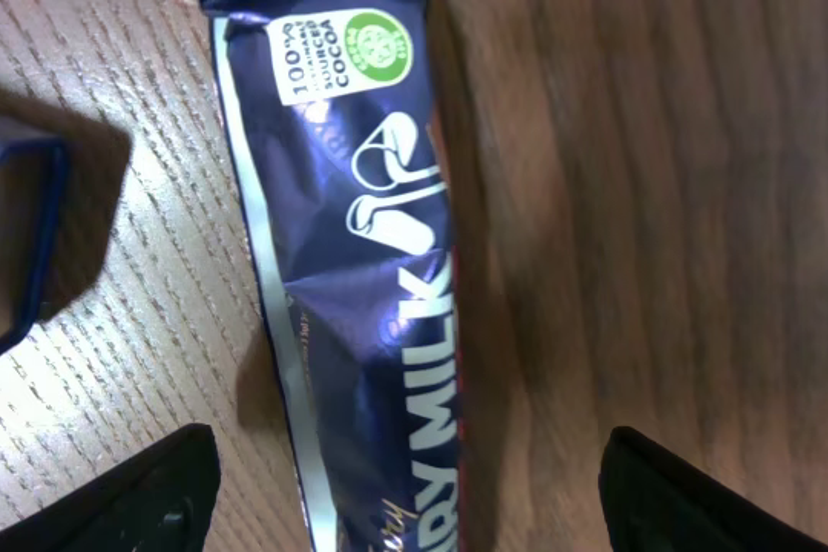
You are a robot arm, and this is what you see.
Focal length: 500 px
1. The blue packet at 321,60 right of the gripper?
No.
